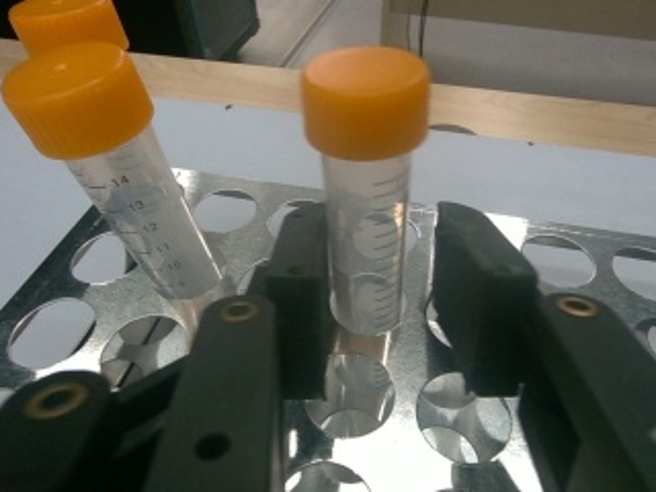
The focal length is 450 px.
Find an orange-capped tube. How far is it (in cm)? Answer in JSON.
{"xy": [363, 83], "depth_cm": 6.3}
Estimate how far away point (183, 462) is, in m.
0.044
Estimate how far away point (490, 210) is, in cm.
24.1
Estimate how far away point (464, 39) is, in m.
2.041
